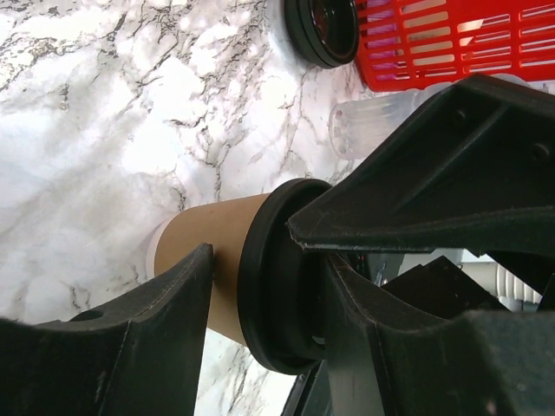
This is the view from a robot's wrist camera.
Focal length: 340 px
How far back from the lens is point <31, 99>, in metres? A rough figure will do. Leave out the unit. 0.15
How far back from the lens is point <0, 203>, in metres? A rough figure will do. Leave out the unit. 0.14
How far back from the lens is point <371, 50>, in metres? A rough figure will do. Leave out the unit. 0.39
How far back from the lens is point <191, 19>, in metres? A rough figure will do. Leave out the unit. 0.22
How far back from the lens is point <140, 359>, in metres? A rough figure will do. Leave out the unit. 0.07
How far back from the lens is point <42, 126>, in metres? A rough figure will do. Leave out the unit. 0.15
